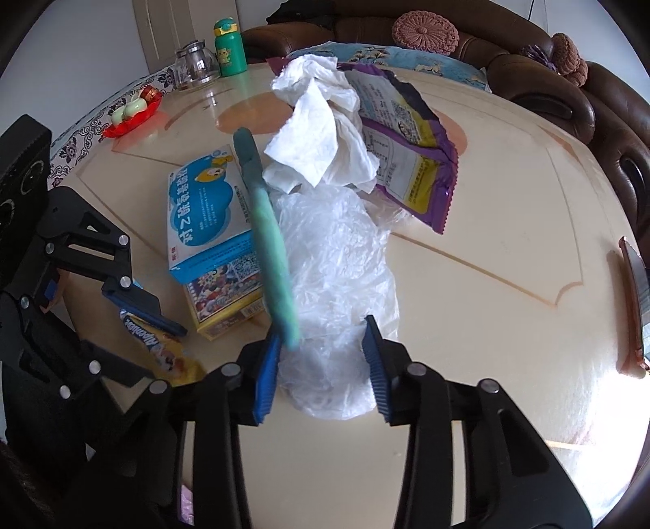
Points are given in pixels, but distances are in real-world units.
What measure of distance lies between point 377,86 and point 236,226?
10.3 centimetres

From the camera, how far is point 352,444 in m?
0.101

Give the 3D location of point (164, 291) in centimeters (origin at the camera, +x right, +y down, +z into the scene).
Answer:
(-12.0, 2.2, 15.8)

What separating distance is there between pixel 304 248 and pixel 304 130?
51mm

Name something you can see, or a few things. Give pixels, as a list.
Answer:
- clear plastic bag [337, 276]

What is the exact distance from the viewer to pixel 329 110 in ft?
0.303

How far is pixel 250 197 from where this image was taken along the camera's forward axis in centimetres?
11.8

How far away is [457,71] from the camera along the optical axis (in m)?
0.658

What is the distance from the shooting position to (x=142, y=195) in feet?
0.768

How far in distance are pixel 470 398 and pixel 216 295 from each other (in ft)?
0.426

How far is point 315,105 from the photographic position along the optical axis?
8.9 cm

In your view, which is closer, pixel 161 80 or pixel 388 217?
pixel 388 217

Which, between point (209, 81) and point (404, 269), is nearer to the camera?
point (404, 269)

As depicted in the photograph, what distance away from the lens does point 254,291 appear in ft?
0.430

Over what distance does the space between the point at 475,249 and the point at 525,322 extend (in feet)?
0.217

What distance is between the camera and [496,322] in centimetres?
12.9

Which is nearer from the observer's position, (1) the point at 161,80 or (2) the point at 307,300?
(2) the point at 307,300

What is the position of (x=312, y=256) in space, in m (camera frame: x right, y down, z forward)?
(-0.006, -0.003, 0.109)
